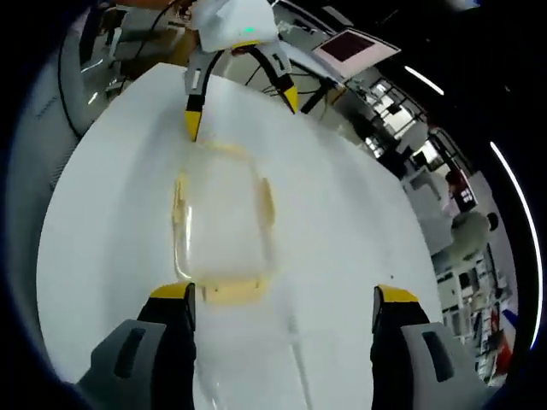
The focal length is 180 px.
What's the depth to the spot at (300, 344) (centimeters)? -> Close to 16.3 centimeters.
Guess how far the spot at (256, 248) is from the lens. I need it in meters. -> Maybe 0.201 meters.
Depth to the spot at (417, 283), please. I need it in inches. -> The depth is 16.8 inches.
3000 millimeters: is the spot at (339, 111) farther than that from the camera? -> yep
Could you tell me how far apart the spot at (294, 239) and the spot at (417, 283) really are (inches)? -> Roughly 20.0 inches in a straight line.
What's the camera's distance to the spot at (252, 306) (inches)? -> Somewhere near 6.4 inches.
